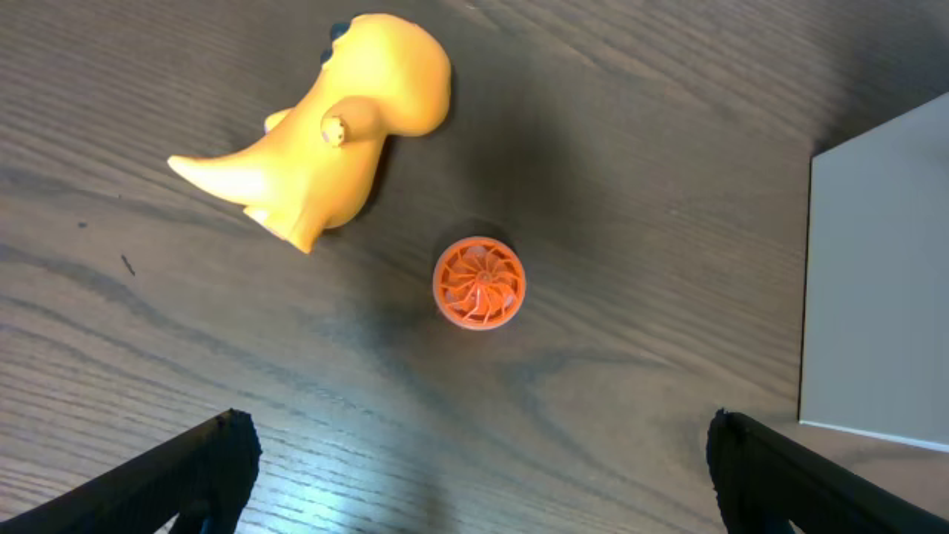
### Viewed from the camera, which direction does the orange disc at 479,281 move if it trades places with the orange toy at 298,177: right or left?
left

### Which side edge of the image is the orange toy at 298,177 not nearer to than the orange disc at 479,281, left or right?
right

